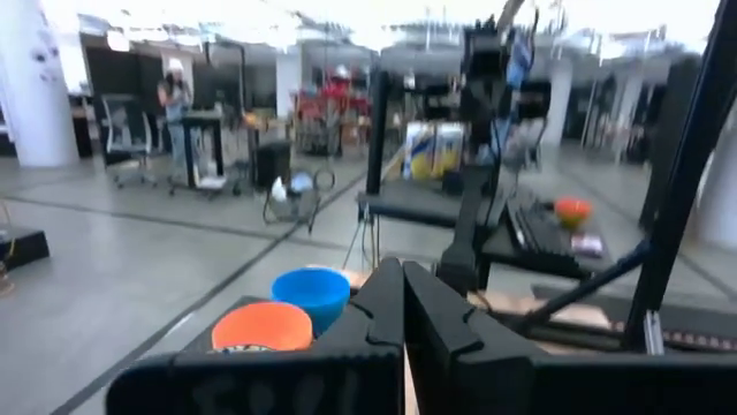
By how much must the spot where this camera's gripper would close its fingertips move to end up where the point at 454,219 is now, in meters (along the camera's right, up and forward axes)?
(0.265, -0.010, 1.133)

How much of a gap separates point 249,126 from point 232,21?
131.2 centimetres

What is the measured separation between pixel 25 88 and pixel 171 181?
1888 mm

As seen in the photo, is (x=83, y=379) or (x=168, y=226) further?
(x=168, y=226)

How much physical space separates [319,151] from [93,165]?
3.183m

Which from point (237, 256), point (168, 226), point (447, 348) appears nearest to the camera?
point (447, 348)

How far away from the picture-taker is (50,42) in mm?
4397

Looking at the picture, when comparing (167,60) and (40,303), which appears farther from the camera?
(167,60)

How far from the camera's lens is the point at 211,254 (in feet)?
9.877

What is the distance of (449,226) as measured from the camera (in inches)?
49.05

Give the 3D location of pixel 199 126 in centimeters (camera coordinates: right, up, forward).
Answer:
(-208.7, 102.7, 450.1)

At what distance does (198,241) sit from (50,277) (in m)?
1.008

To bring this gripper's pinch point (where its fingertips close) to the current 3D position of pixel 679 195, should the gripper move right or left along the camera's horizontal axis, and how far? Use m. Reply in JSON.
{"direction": "right", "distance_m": 0.554}

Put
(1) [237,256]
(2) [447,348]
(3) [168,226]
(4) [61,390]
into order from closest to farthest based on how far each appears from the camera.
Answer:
(2) [447,348]
(4) [61,390]
(1) [237,256]
(3) [168,226]

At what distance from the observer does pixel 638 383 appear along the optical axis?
37mm

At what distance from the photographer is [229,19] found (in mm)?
4692

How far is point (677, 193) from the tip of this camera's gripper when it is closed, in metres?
0.791

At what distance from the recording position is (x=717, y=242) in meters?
3.607

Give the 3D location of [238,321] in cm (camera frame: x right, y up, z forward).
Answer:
(-16.3, -13.5, 45.6)

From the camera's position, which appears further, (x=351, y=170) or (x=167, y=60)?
(x=351, y=170)

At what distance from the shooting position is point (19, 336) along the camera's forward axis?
200.8 centimetres

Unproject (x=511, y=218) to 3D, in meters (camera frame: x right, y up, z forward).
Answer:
(0.529, -0.028, 1.404)

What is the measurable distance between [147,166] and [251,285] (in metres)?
3.083

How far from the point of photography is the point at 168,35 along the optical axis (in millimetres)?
4786

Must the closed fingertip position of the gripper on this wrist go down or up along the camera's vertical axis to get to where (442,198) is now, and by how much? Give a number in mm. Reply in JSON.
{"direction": "up", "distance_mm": 65}

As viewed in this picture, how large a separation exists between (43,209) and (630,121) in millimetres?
6608

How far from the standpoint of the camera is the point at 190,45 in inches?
189.72
